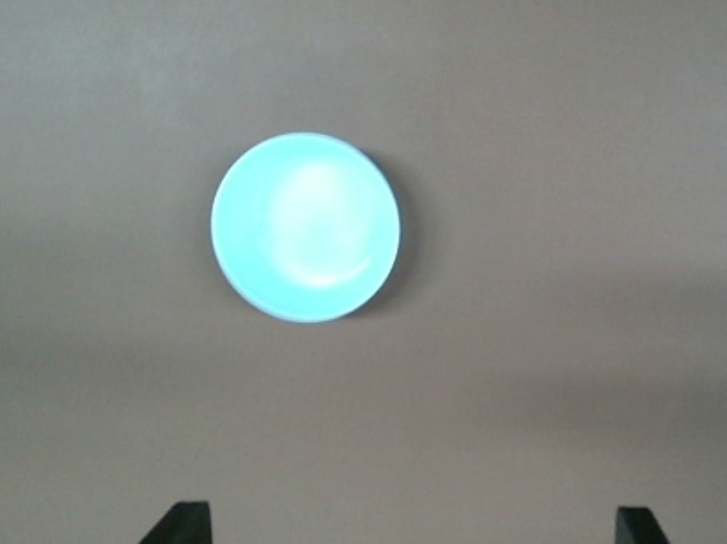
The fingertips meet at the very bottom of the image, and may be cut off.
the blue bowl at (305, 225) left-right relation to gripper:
Left
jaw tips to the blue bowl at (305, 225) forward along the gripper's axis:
0.320 m
